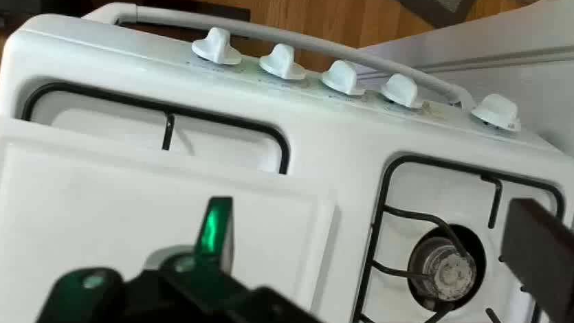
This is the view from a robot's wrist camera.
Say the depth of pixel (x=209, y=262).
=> 11.8 centimeters
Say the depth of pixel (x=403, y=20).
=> 151.2 centimeters
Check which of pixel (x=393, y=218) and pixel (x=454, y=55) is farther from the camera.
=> pixel (x=454, y=55)
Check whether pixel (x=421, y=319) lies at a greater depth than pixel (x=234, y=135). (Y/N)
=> Y
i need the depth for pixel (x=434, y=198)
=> 53.8 centimeters
